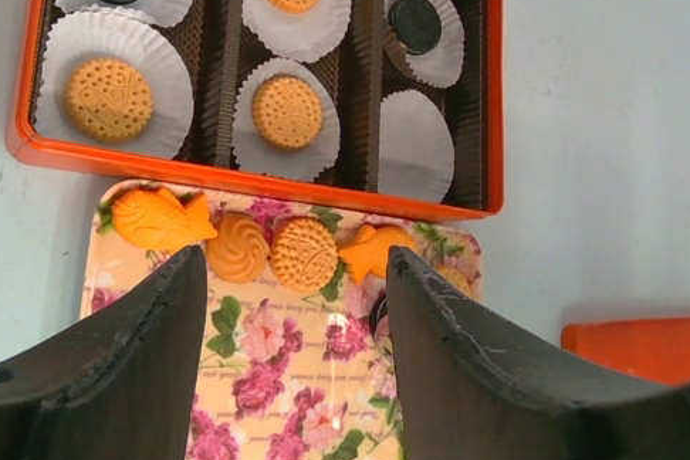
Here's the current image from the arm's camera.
1. If the gripper's fingertips can travel only 40 centimeters, is the orange box at (24, 112) within reach?
yes
2. is the floral tray at (291, 396) left or right of the orange box at (24, 112) in this picture?
right
3. Which way does the orange box at (24, 112) have to go in the picture to reach the floral tray at (291, 396)? Up or down?
down
